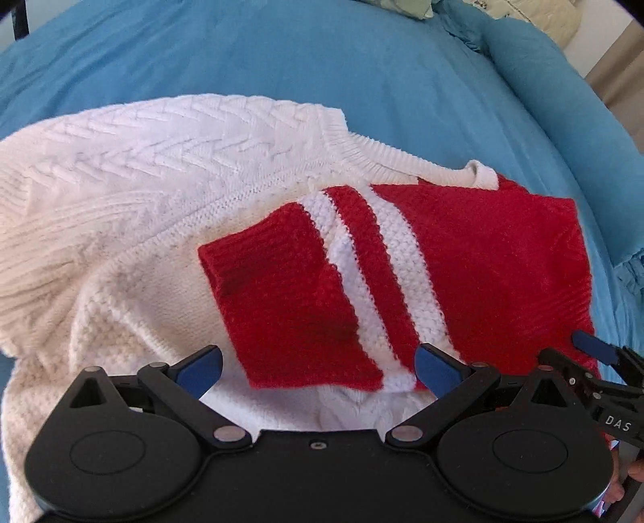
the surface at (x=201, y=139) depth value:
193 mm
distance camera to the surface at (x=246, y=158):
198 mm
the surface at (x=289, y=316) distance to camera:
158 mm
